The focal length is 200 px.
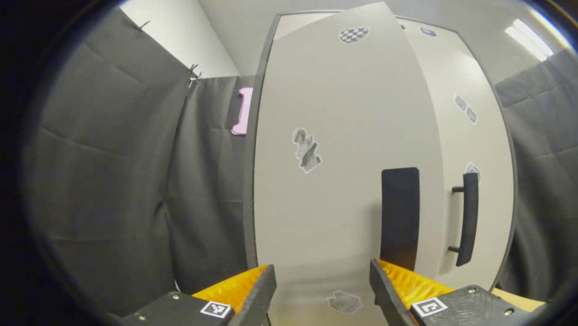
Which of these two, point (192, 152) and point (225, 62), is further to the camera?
point (225, 62)

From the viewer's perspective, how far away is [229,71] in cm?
220.2

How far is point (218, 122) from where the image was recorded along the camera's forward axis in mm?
945

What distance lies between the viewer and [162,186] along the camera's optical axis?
30.75 inches

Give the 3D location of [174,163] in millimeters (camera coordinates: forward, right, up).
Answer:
(847, -574, 1)

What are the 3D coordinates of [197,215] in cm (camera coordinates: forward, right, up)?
(79.1, -43.0, -26.2)

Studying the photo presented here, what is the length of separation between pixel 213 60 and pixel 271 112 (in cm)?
210.4

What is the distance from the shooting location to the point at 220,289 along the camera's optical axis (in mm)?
90

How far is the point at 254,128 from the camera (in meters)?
0.307

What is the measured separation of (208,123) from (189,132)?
110 millimetres

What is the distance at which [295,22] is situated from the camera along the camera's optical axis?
0.352 meters

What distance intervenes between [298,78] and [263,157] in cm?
14.5

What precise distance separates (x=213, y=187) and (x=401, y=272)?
0.859 metres

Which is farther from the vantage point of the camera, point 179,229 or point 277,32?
point 179,229

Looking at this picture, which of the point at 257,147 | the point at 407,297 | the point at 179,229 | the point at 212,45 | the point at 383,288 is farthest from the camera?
the point at 212,45

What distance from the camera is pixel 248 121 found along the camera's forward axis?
0.318 metres

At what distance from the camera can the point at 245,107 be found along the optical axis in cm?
98.4
